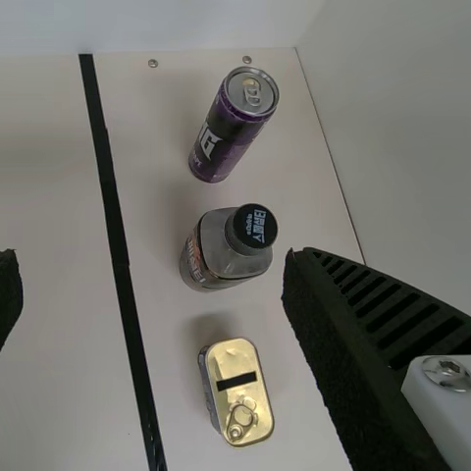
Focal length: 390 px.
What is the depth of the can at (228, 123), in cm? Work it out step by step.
Physical size ≈ 5.1 cm
Edges: (209, 112), (253, 138)
Size in the image = sqrt((253 - 209)^2 + (138 - 112)^2) = 51 px
Distance from the camera = focal length * physical size / size in the image = 390 * 5.1 / 51 = 39.0 cm
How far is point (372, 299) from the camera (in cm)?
8.2
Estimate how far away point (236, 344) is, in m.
0.395
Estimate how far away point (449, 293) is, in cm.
39.3
